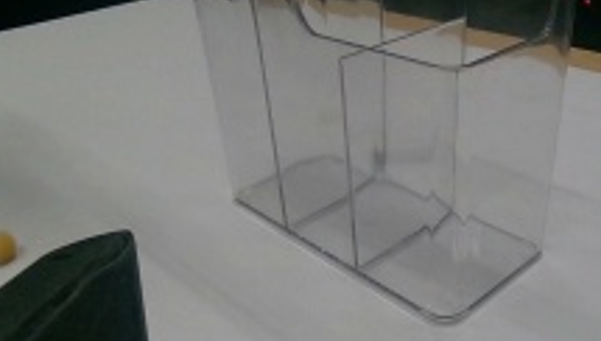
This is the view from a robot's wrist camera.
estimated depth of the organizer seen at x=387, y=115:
17.3 cm
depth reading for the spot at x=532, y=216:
20.0 cm
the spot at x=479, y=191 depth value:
17.3 cm
